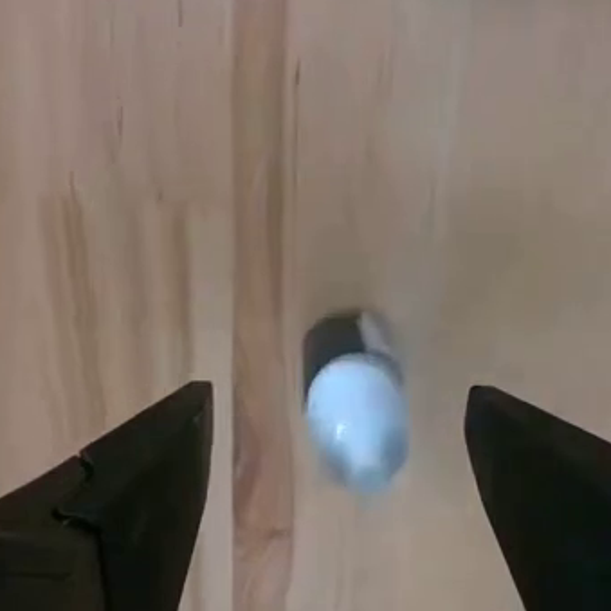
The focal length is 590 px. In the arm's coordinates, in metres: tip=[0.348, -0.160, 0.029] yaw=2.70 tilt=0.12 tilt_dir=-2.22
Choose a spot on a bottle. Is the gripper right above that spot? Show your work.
Bottle: at (355, 417)
Going straight down, the gripper lands at: (352, 415)
Gap right in the image ≈ 0.000 m
Gap up in the image ≈ 0.003 m
Image right, in the arm's axes = (cos(yaw), sin(yaw)) = (cos(2.70), sin(2.70)) = (-0.904, 0.427)
Image up, in the arm's axes = (-sin(yaw), cos(yaw)) = (-0.427, -0.904)
Move = gap right × image right + gap up × image up = 0.000 × (-0.904, 0.427) + 0.003 × (-0.427, -0.904) = (-0.001, -0.003) m
Goal = tip + move = (0.348, -0.160) + (-0.001, -0.003) = (0.347, -0.163) m
Length of the move = √((-0.001)² + (-0.003)²) = 0.003 m
Lined up (within 0.02 m)? 0.003 < 0.02, so yes
